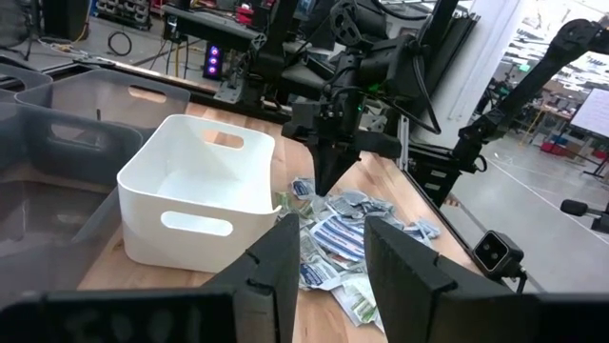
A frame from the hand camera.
* **the point at (3, 117) z distance from camera:** 0.310 meters.
* **camera-nearest of the dish seen at (191, 191) and the point at (91, 137):** The point at (91, 137).
* **the dish seen at (191, 191) ↔ the point at (3, 117) distance:** 0.199 meters.
* **the point at (63, 296) vs the point at (106, 230) farther:** The point at (106, 230).
* **the point at (91, 137) to the point at (89, 315) dist:** 0.385 meters.
